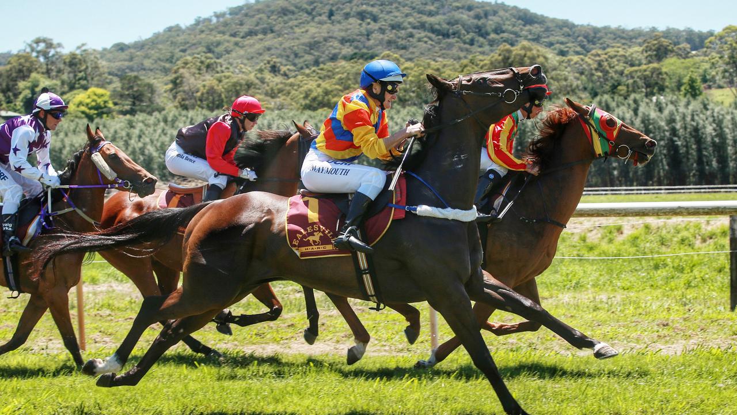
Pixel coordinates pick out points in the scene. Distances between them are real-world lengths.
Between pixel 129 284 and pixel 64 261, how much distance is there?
188 inches

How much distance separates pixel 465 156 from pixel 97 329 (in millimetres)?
5990

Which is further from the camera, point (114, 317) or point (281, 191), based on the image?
point (114, 317)

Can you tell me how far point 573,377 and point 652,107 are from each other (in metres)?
42.5

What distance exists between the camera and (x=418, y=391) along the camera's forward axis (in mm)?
5582

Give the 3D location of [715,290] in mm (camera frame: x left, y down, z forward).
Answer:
(-4948, 1178, 9852)

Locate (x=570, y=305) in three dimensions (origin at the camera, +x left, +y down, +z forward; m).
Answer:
(-2.71, 1.31, 9.25)

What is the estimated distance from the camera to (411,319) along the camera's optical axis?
6.95 m

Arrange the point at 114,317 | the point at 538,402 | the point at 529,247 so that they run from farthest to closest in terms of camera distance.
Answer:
the point at 114,317 > the point at 529,247 > the point at 538,402

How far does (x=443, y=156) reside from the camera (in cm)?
517

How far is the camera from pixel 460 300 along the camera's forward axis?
4.93 m

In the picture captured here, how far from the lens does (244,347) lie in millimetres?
7988

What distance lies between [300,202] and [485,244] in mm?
2191

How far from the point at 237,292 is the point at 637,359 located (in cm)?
369

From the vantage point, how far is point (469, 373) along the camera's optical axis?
630 centimetres

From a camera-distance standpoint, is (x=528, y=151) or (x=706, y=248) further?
(x=706, y=248)

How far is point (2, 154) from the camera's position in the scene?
746 cm

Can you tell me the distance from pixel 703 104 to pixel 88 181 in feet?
143

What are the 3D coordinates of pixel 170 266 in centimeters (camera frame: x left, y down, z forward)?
(220, 66, 768)

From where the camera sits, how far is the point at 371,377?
20.8ft

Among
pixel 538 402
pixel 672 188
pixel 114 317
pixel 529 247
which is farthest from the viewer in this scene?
pixel 672 188

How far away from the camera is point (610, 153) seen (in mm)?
6836

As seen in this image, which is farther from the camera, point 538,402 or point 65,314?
point 65,314
